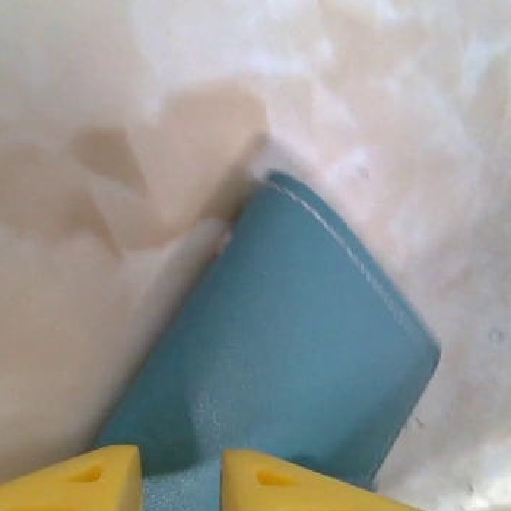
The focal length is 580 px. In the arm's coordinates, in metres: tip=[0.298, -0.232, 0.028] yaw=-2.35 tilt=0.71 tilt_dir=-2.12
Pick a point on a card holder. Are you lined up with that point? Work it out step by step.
Card holder: pixel (301, 348)
Going straight down, the gripper lands at: (140, 444)
Offset right in the picture ≈ 0.040 m
Offset up in the picture ≈ 0.007 m
Picture right, in the arm's axes = (cos(yaw), sin(yaw)) = (cos(-2.35), sin(-2.35)) = (-0.703, -0.711)
Picture up, in the arm's axes = (-sin(yaw), cos(yaw)) = (0.711, -0.703)
Move = offset right × picture right + offset up × picture up = 0.040 × (-0.703, -0.711) + 0.007 × (0.711, -0.703) = (-0.023, -0.033) m
Goal = tip + move = (0.298, -0.232) + (-0.023, -0.033) = (0.275, -0.265) m
Length of the move = √((-0.023)² + (-0.033)²) = 0.040 m
Lined up (within 0.02 m)? 0.040 ≥ 0.02, so no
